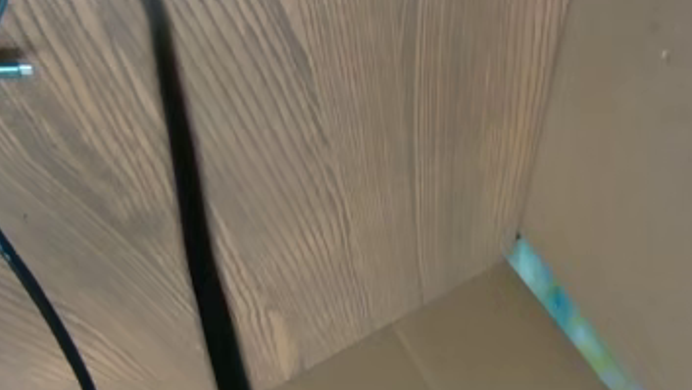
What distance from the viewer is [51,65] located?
387 mm

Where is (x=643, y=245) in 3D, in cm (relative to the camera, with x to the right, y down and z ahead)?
(31.7, 5.6, 70.0)

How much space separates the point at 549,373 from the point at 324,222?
18.75 inches

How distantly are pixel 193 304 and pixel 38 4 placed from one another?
392 mm

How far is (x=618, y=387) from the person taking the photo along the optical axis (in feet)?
3.006

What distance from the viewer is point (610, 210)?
725mm

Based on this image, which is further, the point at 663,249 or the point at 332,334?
the point at 332,334

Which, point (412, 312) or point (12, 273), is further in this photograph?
point (412, 312)

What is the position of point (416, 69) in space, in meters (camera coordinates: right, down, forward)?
(0.060, -0.109, 0.573)

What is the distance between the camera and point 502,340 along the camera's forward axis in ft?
3.210

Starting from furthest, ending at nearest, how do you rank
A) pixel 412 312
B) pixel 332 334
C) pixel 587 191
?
1. pixel 412 312
2. pixel 332 334
3. pixel 587 191

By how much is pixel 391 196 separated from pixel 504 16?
8.93 inches

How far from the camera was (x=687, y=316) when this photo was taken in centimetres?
68.7

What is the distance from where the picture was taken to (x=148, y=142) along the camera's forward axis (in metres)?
0.474

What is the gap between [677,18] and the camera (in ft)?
1.672

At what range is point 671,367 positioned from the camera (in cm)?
76.6

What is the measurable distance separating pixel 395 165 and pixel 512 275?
45.0 cm

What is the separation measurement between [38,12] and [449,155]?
46.1 cm

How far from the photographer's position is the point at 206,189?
1.790 ft

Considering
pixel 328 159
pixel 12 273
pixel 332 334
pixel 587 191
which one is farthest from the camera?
pixel 332 334

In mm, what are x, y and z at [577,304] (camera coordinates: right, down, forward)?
(328, 158, 927)

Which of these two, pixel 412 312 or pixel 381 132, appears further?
pixel 412 312

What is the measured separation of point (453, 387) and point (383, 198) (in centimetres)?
38.9
